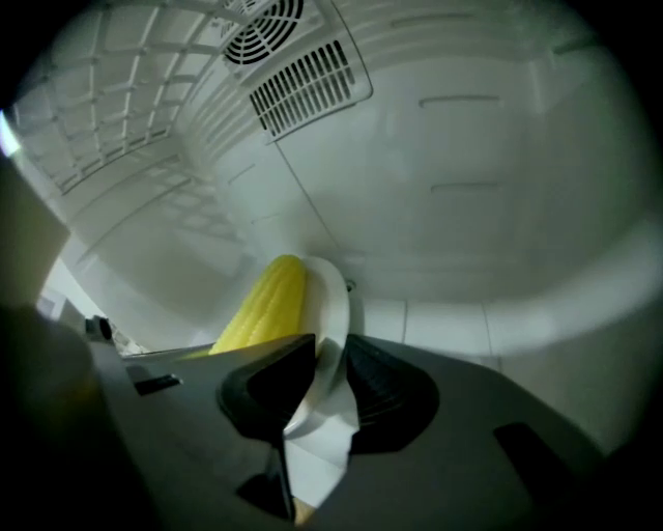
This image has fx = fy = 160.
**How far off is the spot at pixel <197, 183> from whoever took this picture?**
approx. 16.1 centimeters

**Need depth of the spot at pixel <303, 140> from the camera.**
approx. 10.9 centimeters

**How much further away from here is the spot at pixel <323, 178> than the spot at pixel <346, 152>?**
approx. 2.1 centimeters

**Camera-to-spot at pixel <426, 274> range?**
approx. 13.2 centimeters

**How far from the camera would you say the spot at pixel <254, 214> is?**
approx. 18.4 centimeters

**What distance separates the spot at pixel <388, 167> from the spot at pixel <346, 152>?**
approx. 3.4 centimeters

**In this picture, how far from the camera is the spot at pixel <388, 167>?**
approx. 10.1 centimeters

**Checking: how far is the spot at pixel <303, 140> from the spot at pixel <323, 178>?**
approx. 3.7 centimeters

